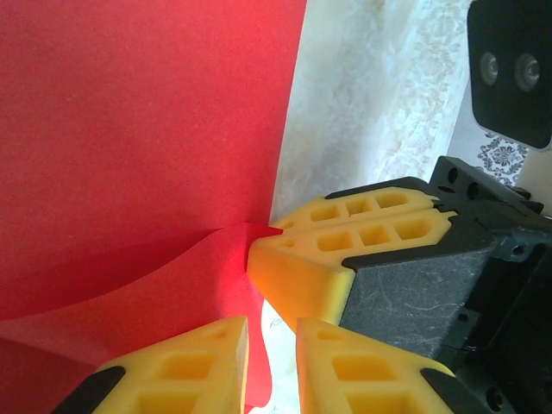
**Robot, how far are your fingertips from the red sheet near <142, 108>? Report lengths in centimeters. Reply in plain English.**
It's 6.6 centimeters.

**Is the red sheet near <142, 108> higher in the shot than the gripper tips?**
Yes.

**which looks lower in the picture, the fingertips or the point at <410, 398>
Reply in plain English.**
The point at <410, 398> is lower in the picture.

